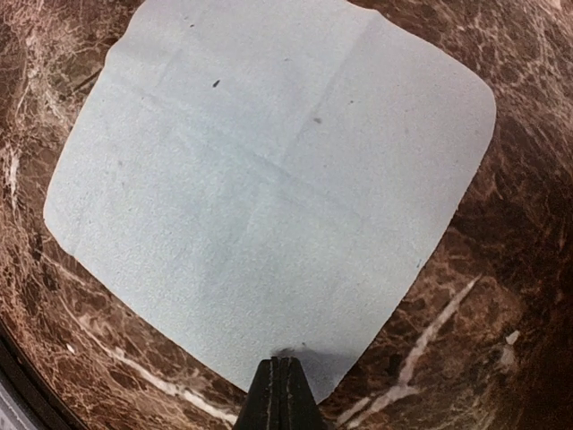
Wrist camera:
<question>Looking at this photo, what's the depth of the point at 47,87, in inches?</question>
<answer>The depth is 4.2 in.</answer>
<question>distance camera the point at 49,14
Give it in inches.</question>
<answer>It's roughly 4.2 in from the lens.</answer>
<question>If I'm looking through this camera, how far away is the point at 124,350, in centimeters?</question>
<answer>Its depth is about 10.6 cm.</answer>
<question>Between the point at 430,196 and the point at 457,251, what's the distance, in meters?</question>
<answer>0.020 m</answer>
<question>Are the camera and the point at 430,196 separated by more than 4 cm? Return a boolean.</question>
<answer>True</answer>
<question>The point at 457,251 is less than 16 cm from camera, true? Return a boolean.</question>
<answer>True</answer>
